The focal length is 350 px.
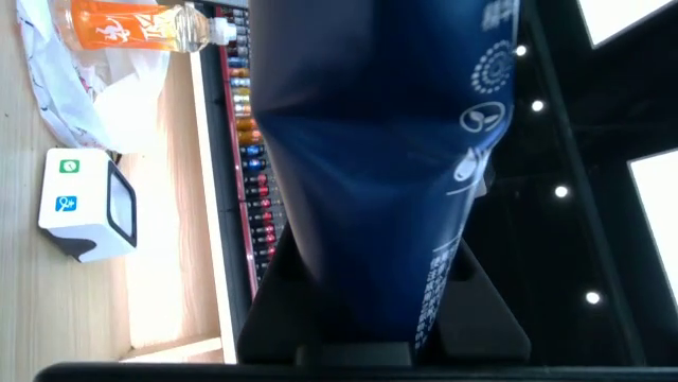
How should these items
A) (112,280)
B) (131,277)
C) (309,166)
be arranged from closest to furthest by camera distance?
1. (309,166)
2. (112,280)
3. (131,277)

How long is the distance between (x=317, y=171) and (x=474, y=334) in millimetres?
45

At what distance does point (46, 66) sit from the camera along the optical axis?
34.0cm

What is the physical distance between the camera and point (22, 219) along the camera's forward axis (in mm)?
308

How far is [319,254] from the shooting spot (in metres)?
0.06

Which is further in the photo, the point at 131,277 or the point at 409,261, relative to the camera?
the point at 131,277

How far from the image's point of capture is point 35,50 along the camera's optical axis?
0.33 m

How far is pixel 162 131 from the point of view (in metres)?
0.76

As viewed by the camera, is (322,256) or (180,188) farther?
(180,188)

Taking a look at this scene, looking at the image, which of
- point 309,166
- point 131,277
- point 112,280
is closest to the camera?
point 309,166

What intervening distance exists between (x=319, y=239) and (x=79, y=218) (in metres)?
0.38

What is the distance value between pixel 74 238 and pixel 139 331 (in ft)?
1.20

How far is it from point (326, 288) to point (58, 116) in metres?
0.45

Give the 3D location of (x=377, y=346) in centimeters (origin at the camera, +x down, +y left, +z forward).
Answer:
(2.9, -0.7, 6.5)

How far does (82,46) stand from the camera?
0.48 metres

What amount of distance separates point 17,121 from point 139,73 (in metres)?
0.29

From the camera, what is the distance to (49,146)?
0.38m

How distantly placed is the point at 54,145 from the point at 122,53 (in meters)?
0.23

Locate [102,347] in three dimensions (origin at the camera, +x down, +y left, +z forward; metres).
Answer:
(0.217, 0.331, 0.479)

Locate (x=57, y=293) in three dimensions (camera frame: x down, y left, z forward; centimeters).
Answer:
(10.7, 29.4, 35.9)

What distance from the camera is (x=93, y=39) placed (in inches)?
19.01

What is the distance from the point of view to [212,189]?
641 mm

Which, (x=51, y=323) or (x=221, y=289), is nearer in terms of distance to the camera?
(x=51, y=323)
